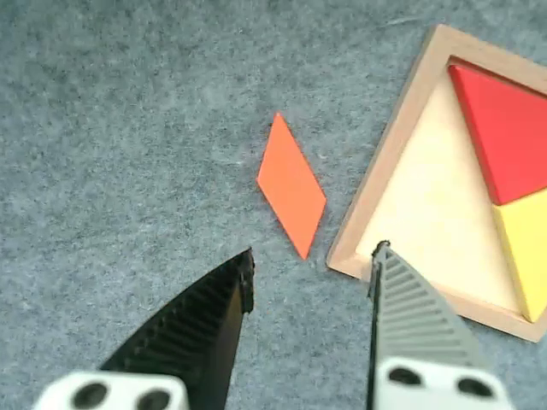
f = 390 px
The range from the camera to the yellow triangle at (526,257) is 18.8 cm.
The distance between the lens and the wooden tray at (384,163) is 17.9 cm.
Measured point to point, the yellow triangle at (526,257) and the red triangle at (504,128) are 6.5 cm apart.
